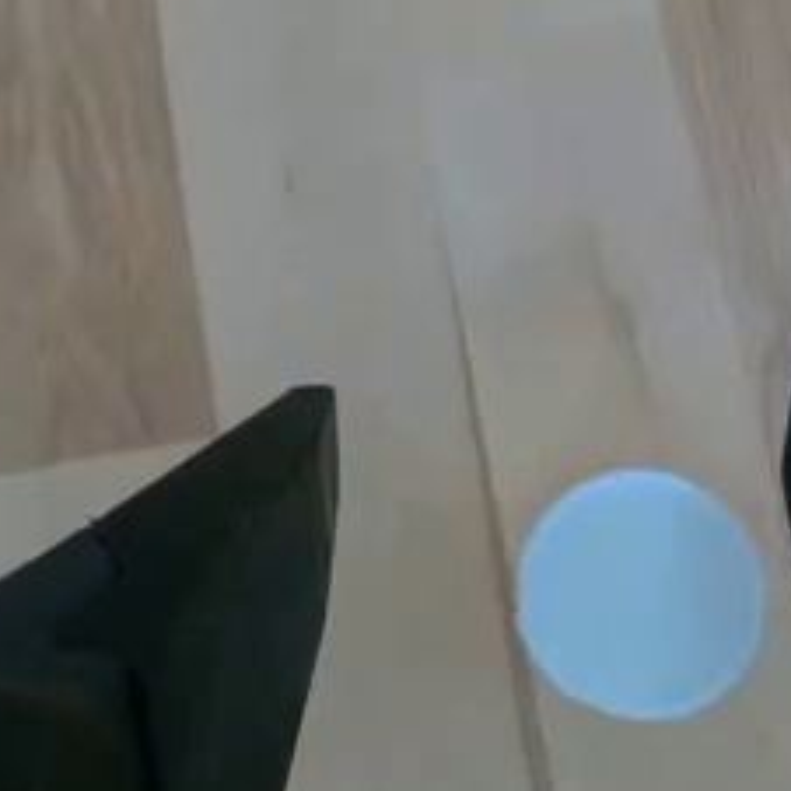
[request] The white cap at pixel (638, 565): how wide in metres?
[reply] ~0.026 m
